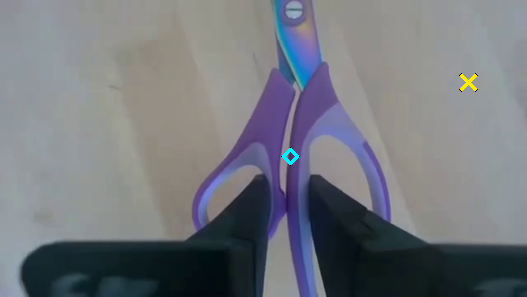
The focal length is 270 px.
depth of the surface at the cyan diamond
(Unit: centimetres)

10 centimeters

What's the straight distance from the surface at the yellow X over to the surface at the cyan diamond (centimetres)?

15 centimeters

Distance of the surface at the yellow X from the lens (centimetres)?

17 centimeters

